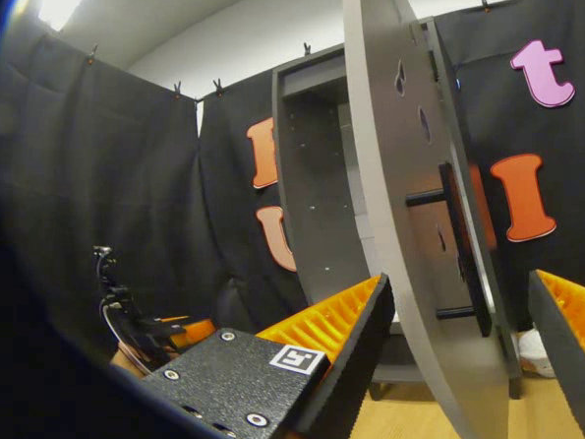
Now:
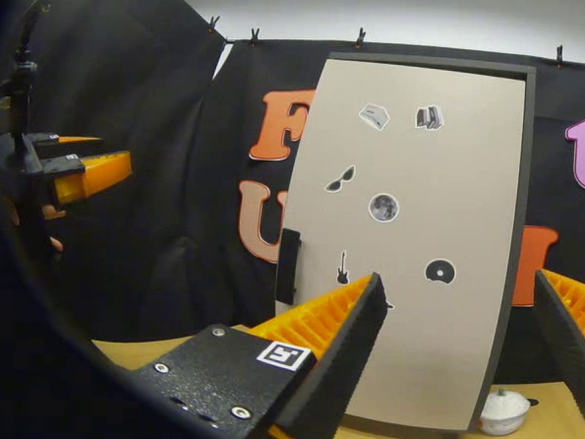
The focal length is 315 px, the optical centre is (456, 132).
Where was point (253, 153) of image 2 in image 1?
[256, 183]
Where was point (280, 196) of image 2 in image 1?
[284, 210]
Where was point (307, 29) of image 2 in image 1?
[260, 62]
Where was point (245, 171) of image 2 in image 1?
[257, 202]
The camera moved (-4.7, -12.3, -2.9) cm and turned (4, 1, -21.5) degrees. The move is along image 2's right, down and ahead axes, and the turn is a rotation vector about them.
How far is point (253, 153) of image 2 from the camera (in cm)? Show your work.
In image 1: (256, 183)
Lens distortion: too large to triangulate
Depth by eye ≈ 101.7 cm
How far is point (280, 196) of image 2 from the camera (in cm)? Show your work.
In image 1: (284, 210)
Lens distortion: too large to triangulate
Depth by eye ≈ 90.6 cm
